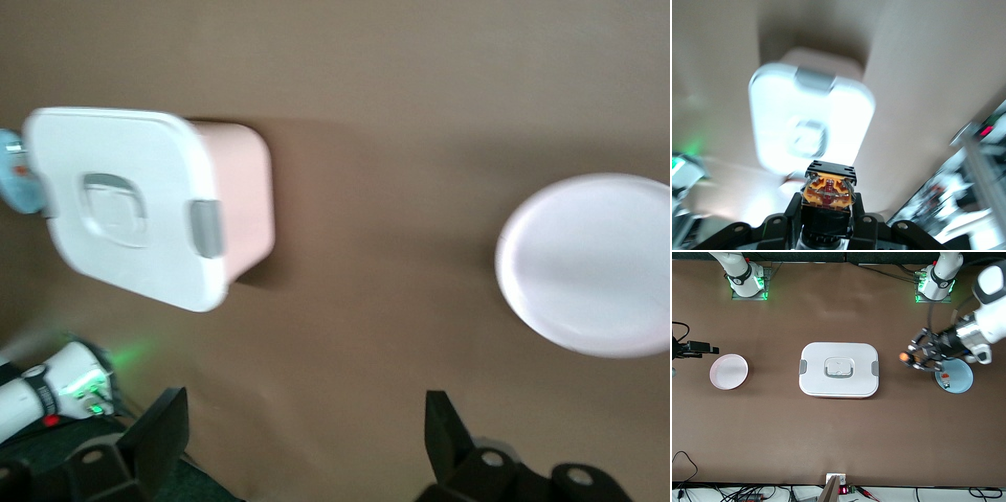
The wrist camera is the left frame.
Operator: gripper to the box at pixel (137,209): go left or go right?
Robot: Left
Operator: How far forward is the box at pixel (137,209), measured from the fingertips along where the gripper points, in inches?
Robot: Approximately 13.1 inches
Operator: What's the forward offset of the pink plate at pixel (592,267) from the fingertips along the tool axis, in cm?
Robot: Approximately 24.1 centimeters
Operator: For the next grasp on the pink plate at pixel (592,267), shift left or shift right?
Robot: Right
